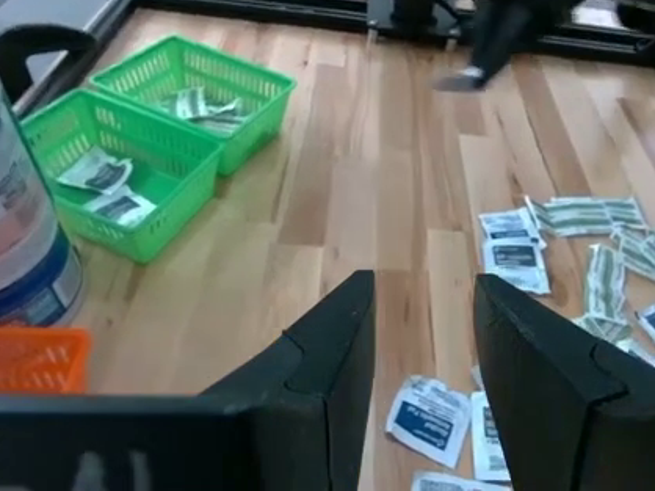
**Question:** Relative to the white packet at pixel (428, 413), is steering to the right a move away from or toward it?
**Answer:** toward

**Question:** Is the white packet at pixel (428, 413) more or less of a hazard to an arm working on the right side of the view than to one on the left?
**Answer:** more

